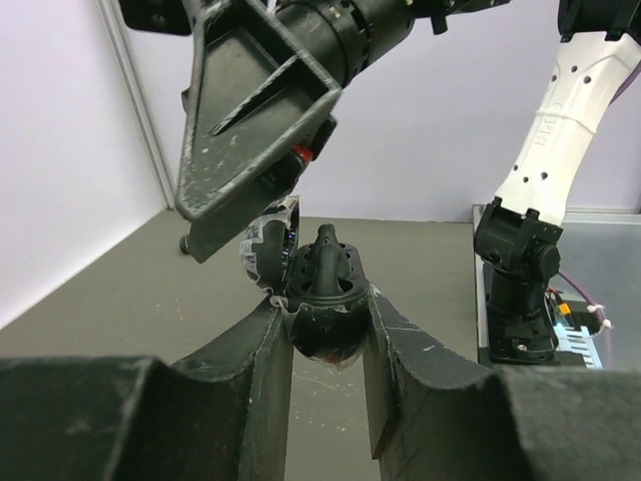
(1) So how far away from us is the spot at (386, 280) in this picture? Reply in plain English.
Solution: That's 61.6cm.
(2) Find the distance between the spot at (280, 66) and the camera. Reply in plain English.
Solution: Looks like 16.0cm.
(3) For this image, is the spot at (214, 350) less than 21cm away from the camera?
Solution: yep
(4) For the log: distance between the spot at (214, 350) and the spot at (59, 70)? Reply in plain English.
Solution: The distance is about 85.0cm.
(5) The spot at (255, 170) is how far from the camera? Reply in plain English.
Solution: The camera is 16.0cm from the spot at (255, 170).
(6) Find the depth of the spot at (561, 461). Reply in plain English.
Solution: About 2.9cm.
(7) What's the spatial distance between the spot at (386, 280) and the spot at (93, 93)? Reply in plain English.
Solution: 68.8cm
